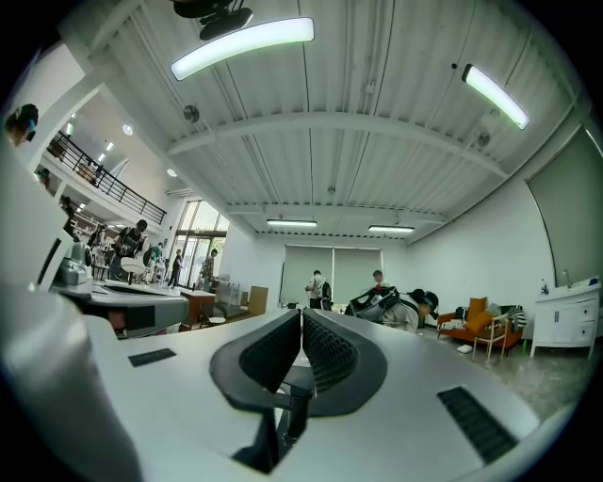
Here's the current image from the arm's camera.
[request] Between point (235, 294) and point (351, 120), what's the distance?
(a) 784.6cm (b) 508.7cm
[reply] b
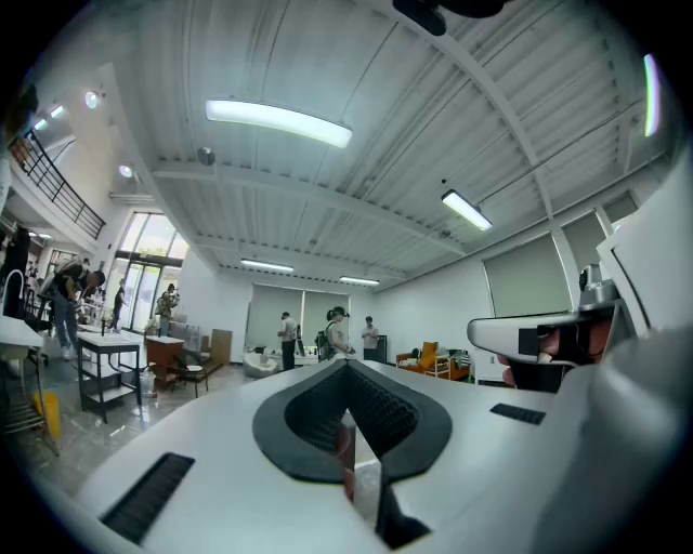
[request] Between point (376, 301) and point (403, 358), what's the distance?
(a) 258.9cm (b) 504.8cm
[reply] a
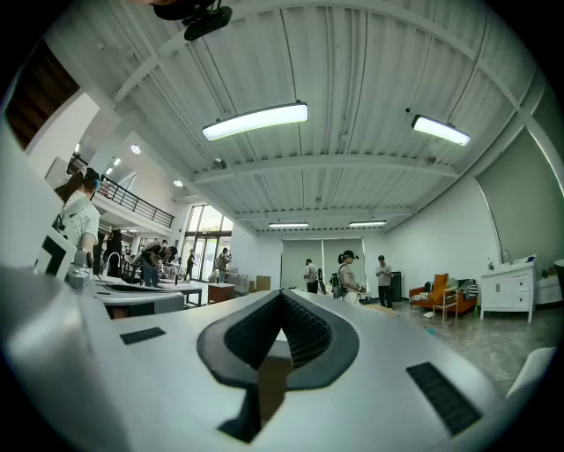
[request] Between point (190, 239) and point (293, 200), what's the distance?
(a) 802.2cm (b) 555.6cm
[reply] b
